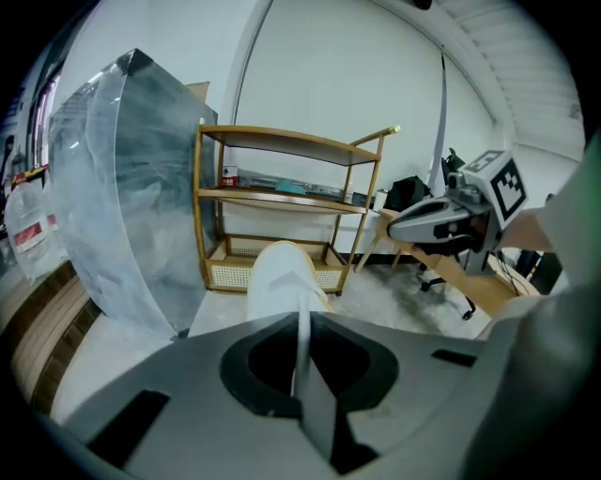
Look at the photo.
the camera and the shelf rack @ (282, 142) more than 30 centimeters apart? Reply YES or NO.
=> YES
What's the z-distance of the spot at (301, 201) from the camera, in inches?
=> About 18.8 inches from the camera.
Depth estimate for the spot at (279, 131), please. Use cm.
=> That's 37.7 centimeters.
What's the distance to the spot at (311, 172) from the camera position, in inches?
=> The spot at (311, 172) sits about 33.8 inches away.
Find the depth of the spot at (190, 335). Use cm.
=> The depth is 38.4 centimeters.
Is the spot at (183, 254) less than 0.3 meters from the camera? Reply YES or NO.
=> NO
